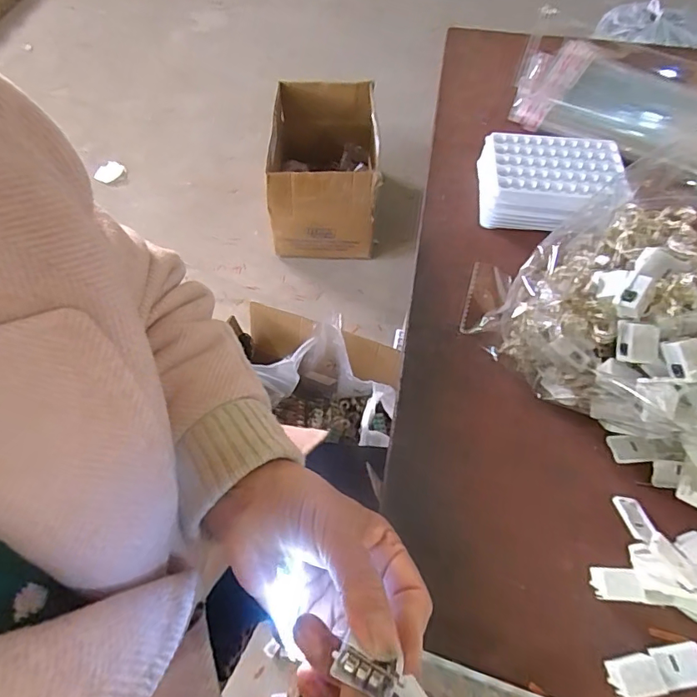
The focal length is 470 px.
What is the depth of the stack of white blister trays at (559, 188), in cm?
47.2
